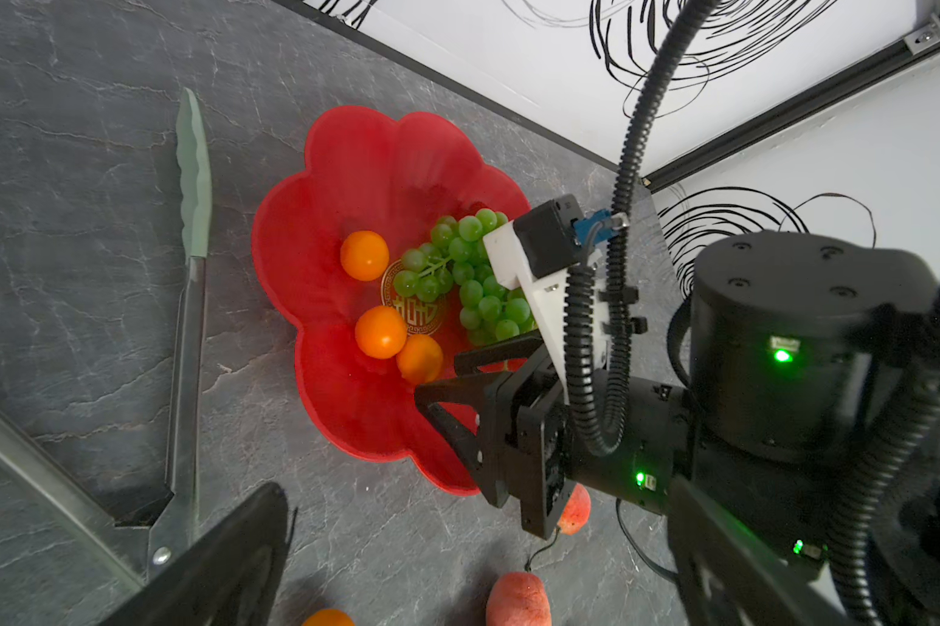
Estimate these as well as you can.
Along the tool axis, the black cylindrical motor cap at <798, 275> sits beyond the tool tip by 0.06 m.
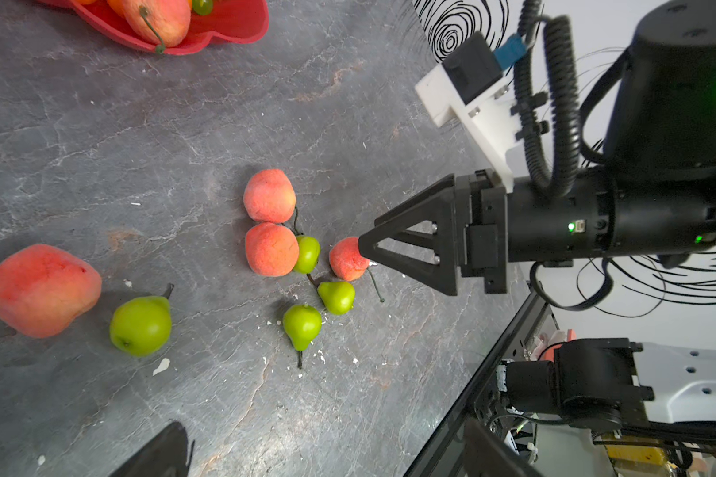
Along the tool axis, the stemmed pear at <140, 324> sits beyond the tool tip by 0.07 m.
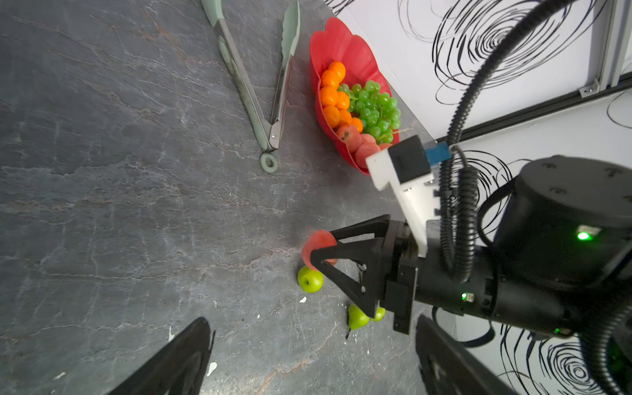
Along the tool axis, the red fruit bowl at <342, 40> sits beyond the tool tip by 0.40 m.
